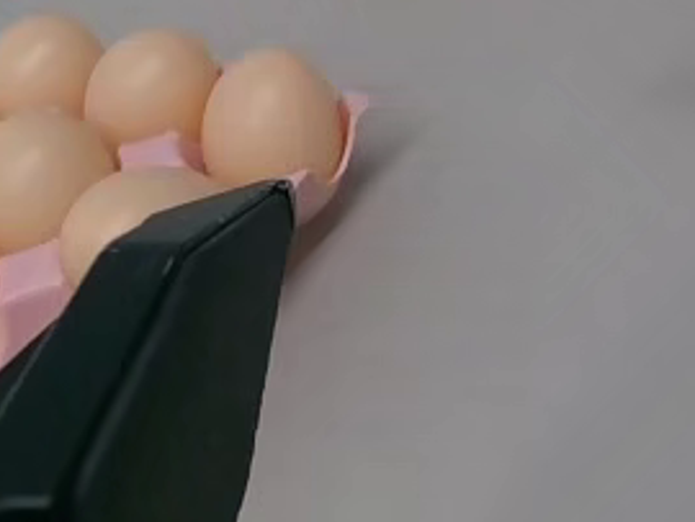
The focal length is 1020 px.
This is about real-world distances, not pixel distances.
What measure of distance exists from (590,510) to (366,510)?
0.051 metres

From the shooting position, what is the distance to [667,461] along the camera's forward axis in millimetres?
223

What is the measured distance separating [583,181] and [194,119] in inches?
4.49

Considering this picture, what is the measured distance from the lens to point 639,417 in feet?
0.763

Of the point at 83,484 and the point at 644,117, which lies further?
the point at 644,117

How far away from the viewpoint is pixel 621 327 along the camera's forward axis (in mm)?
251

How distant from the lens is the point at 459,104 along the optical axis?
1.072 ft

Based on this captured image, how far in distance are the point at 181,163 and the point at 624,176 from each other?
0.124 m

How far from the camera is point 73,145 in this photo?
28.9 cm

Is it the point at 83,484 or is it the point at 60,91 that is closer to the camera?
the point at 83,484

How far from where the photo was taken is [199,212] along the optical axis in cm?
9.3

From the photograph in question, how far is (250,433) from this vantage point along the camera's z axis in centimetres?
9.2

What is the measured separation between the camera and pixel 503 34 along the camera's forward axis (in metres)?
0.345

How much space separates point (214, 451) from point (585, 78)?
0.262 metres

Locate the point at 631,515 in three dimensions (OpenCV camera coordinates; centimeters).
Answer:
(6.1, 5.5, 21.7)

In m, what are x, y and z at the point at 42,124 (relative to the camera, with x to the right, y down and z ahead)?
(-0.081, -0.038, 0.292)

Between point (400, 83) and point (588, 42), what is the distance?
0.214ft

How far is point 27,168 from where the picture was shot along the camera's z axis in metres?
0.284

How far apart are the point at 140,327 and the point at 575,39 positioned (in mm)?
287

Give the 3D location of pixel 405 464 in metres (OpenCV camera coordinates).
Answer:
(0.014, 0.047, 0.244)
